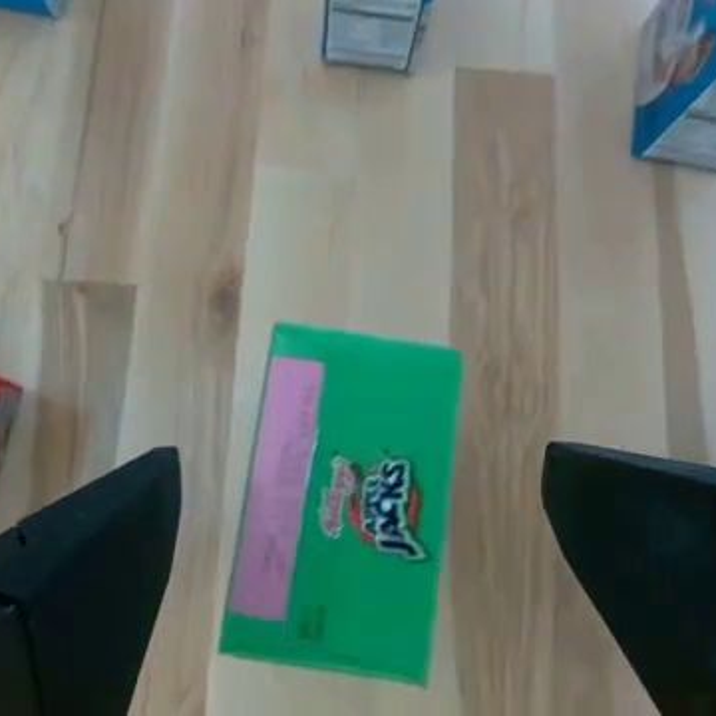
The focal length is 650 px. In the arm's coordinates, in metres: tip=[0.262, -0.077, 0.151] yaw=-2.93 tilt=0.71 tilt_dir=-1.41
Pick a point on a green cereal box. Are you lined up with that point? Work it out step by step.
Green cereal box: pixel (343, 530)
Spot straight below the gripper: (345, 499)
Gap right in the image ≈ 0.000 m
Gap up in the image ≈ -0.007 m
Image right, in the arm's axes = (cos(yaw), sin(yaw)) = (cos(-2.93), sin(-2.93)) = (-0.978, -0.210)
Image up, in the arm's axes = (-sin(yaw), cos(yaw)) = (0.210, -0.978)
Move = gap right * image right + gap up * image up = 0.000 * (-0.978, -0.210) + (-0.007) * (0.210, -0.978) = (-0.001, 0.007) m
Target = tip + move = (0.262, -0.077) + (-0.001, 0.007) = (0.261, -0.070) m
Length of the move = sqrt((-0.001)^2 + 0.007^2) = 0.007 m
Lined up (within 0.02 m)? 0.007 < 0.02, so yes
